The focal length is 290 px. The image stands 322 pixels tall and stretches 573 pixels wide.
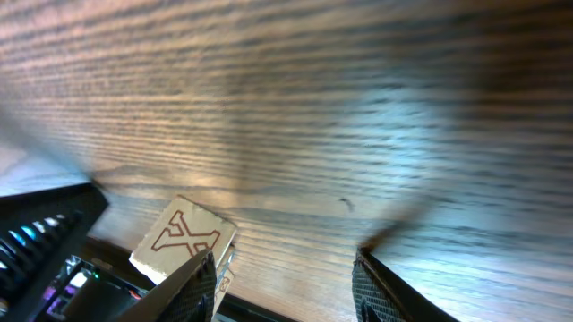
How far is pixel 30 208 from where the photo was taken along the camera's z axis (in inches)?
5.42

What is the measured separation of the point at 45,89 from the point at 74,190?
8.1cm

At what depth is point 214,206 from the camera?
0.379 feet

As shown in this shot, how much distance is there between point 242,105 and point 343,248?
6.0 cm

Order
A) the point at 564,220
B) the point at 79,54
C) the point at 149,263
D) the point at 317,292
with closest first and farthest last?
the point at 564,220
the point at 79,54
the point at 149,263
the point at 317,292

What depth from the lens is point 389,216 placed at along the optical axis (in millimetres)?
72

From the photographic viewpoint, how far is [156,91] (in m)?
0.071

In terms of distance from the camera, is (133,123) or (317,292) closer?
(133,123)

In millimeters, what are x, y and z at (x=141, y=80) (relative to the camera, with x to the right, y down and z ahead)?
(-35, -19, 70)

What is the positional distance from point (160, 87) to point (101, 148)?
0.067m

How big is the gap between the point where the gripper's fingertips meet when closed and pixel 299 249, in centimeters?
1.9

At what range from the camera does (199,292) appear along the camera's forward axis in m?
0.077

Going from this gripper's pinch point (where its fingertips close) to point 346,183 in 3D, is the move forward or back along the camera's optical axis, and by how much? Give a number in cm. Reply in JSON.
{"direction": "back", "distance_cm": 2.6}

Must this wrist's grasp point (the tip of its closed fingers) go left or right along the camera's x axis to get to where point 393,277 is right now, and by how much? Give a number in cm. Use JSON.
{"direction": "right", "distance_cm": 2.7}

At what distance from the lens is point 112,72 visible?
0.073 metres

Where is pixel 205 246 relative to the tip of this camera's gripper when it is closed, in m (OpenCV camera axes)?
(-0.031, 0.000, 0.021)

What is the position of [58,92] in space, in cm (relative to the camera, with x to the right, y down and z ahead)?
(-7.4, -2.2, 9.4)

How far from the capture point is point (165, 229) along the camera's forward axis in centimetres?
11.6

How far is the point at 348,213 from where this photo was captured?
3.06 inches

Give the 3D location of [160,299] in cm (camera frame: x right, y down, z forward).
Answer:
(-2.6, 3.0, 6.2)

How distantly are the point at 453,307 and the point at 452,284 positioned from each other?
18mm

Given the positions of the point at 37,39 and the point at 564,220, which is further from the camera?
the point at 37,39

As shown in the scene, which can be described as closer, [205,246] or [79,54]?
[79,54]

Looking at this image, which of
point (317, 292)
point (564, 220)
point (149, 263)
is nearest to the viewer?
point (564, 220)

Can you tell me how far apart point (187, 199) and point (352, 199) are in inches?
3.03

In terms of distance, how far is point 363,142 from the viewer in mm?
56

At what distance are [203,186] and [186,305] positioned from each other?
44mm
